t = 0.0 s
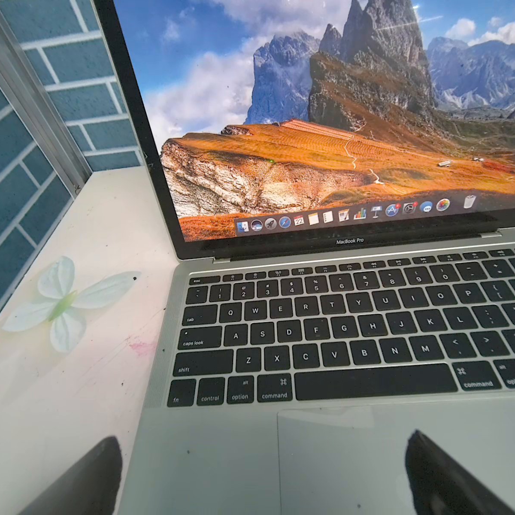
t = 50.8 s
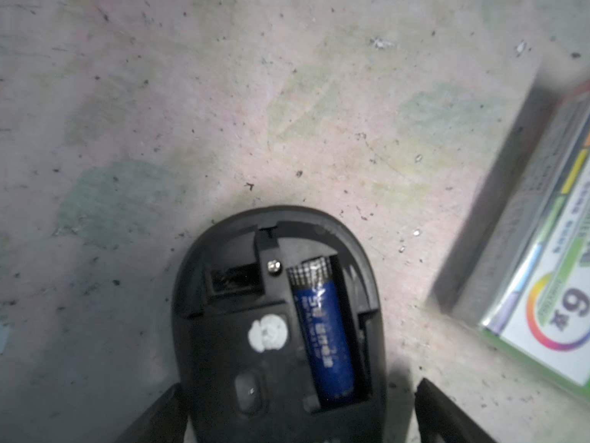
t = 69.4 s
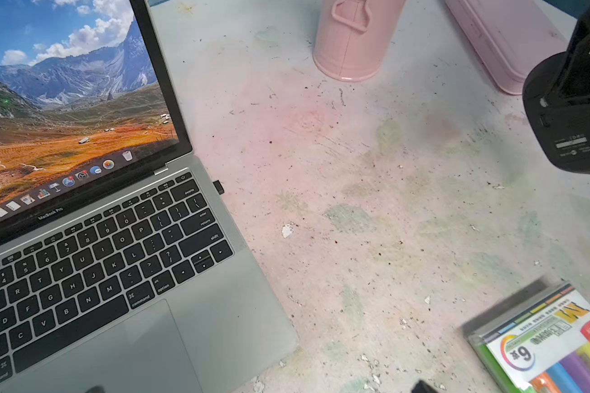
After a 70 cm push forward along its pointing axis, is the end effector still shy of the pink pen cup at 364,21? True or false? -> false
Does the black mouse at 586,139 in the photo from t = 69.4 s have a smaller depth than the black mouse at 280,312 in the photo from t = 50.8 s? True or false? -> false
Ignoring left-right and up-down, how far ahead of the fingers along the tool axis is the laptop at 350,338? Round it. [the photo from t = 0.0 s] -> ~9 cm
